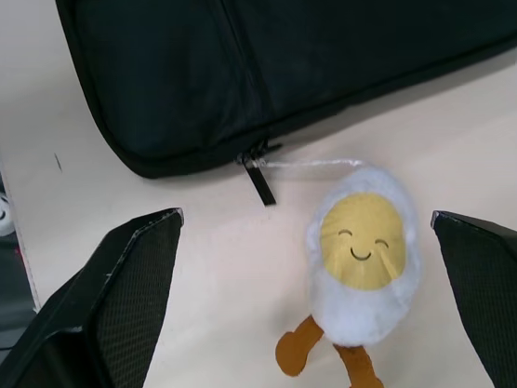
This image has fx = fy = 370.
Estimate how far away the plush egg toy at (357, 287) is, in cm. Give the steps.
True size ≈ 4.8 cm
Opposite edges: (309, 272), (410, 303)
Apparent size = √((410 − 309)² + (303 − 272)²) = 106 px
Depth = focal length × true size / apparent size = 370 × 4.8 / 106 = 16.8 cm
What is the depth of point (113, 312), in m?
0.06
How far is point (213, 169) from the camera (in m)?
0.22
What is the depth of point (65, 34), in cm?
22.1
